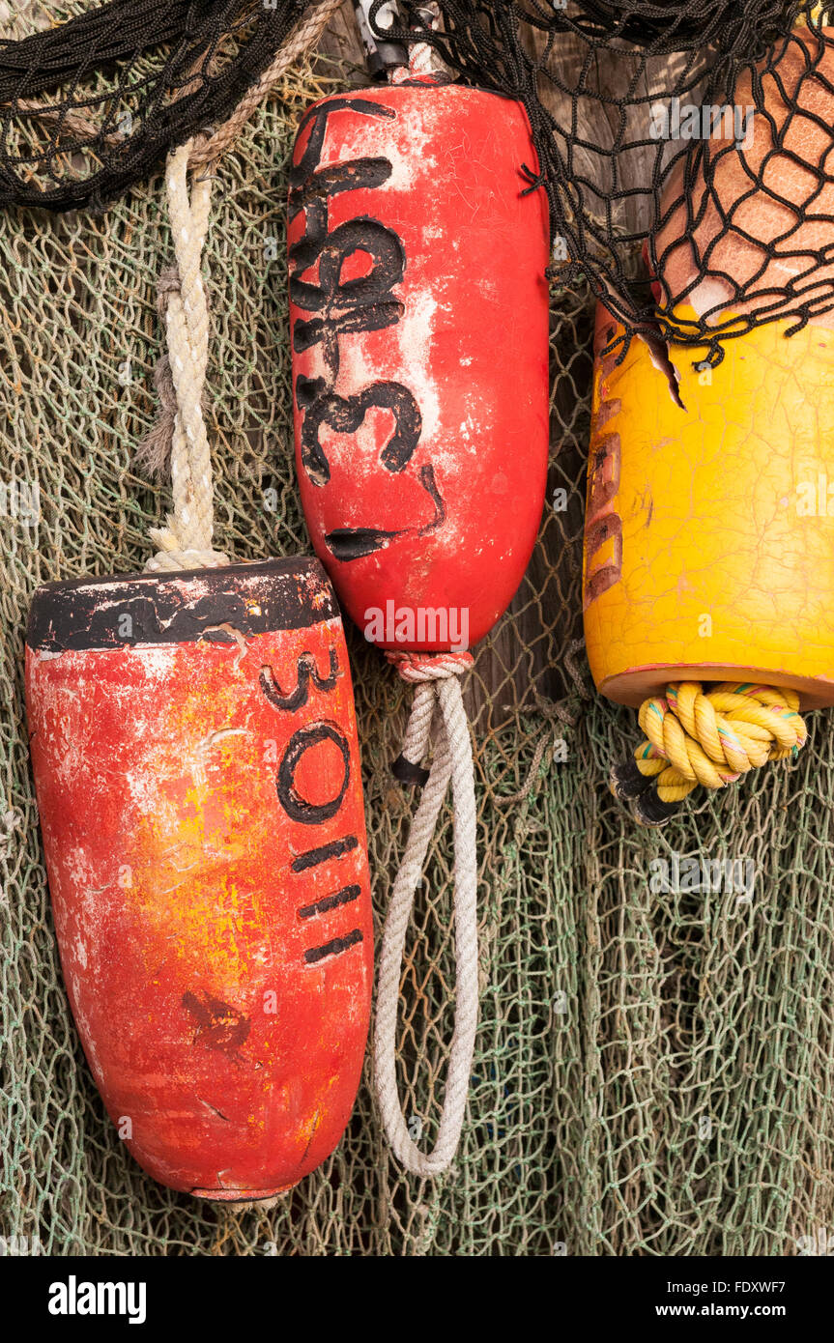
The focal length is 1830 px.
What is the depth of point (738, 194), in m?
0.85
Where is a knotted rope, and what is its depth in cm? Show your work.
Pixel: (407, 878)
Edge pixels: (423, 1173), (444, 653)
Span in pixels = √((444 − 423)² + (1173 − 653)²) = 520 px
Physical span ≈ 25.1 cm
Depth = focal length × physical span ÷ span in pixels = 1830 × 25.1 ÷ 520 = 88.3 cm
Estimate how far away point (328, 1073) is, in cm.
82.3
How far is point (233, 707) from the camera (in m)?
0.79
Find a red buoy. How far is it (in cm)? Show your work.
Pixel: (209, 861)
Edge pixels: (176, 577), (246, 1194)
Span in pixels = √((246 − 176)² + (1194 − 577)²) = 621 px
Physical span ≈ 27.1 cm
Depth = focal length × physical span ÷ span in pixels = 1830 × 27.1 ÷ 621 = 79.9 cm
